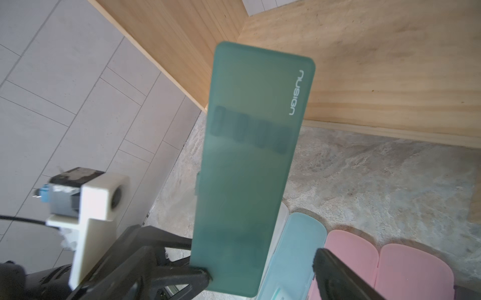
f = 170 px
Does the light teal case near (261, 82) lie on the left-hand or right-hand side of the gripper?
right
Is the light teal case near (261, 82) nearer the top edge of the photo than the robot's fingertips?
yes
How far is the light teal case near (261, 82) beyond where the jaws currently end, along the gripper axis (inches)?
2.6 inches
